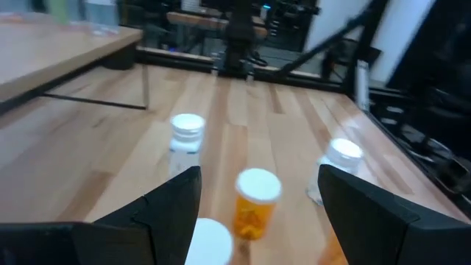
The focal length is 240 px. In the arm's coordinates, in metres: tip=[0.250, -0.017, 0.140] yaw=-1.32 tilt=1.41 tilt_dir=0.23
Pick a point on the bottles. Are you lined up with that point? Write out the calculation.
Bottles: pixel (254, 198)
Going straight down, the gripper lands: below the picture
Error right in the picture ≈ 0.018 m
Error up in the picture ≈ 0.076 m
Picture right, in the arm's axes = (cos(yaw), sin(yaw)) = (cos(-1.32), sin(-1.32)) = (0.248, -0.969)
Picture up, in the arm's axes = (-sin(yaw), cos(yaw)) = (0.969, 0.248)
Move = error right × picture right + error up × picture up = 0.018 × (0.248, -0.969) + 0.076 × (0.969, 0.248) = (0.078, 0.001) m
Target = tip + move = (0.250, -0.017) + (0.078, 0.001) = (0.328, -0.016) m
Length of the move = √(0.078² + 0.001²) = 0.078 m
Lined up (within 0.02 m)? 0.078 ≥ 0.02, so no
